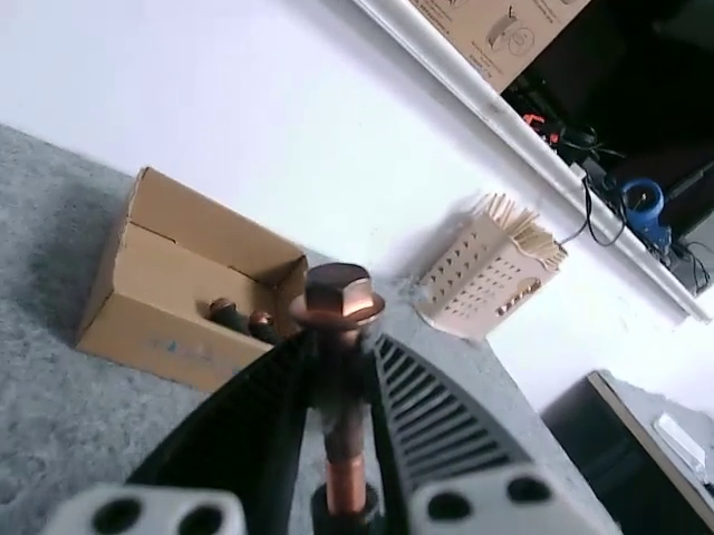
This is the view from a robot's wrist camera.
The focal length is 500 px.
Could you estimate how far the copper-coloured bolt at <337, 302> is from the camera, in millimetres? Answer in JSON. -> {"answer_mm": 113}
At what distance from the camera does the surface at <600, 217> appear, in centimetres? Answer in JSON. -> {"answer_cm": 79.6}
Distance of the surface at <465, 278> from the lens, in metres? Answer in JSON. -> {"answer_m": 0.674}
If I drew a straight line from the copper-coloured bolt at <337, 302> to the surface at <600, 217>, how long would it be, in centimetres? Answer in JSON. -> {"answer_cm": 79.1}
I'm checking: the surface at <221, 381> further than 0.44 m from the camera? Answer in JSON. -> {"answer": false}
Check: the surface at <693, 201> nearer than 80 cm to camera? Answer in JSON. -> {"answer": false}
